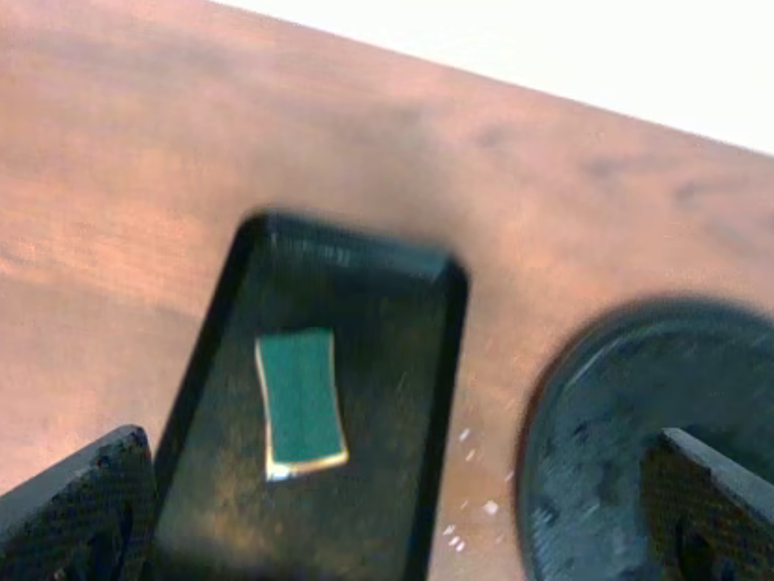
Guess the length of the green sponge at pixel column 296, row 368. (Unit: mm) Just the number. 94
Before I do anything, I need to know how wide the green sponge at pixel column 296, row 368 is. (Unit: mm) Just the number. 47
Could you estimate how far the green sponge at pixel column 296, row 368 is from the camera (mm)? Just the number. 433
